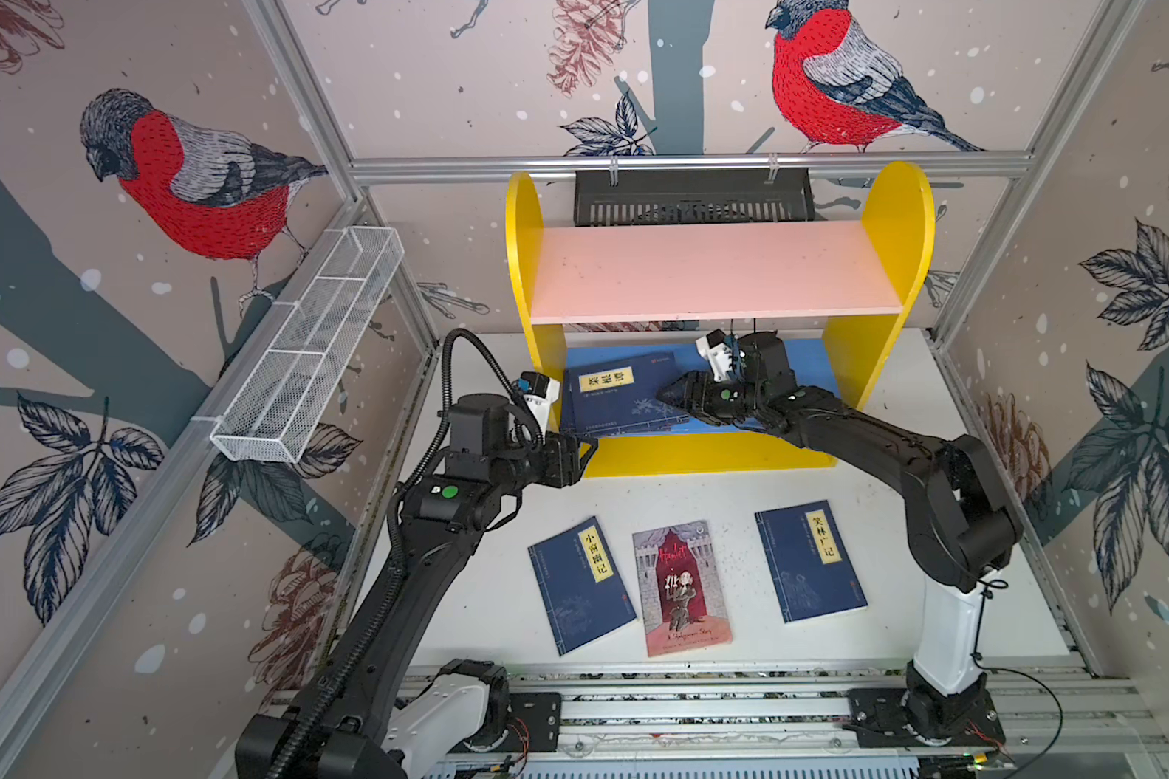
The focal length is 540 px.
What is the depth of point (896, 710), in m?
0.745
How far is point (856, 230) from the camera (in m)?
0.819
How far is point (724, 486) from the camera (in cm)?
98.4
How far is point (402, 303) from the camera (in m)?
1.157
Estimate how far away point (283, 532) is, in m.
0.802
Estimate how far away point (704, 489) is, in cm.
97.9
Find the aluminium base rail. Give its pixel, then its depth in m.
(780, 713), 0.761 m
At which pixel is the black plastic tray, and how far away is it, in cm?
(622, 202), 95.5 cm
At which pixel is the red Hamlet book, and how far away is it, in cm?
(683, 607), 83.9 cm
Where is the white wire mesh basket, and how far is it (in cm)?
(271, 419), 70.5 cm
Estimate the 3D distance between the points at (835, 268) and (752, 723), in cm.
65.0
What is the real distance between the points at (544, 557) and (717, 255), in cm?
56.2
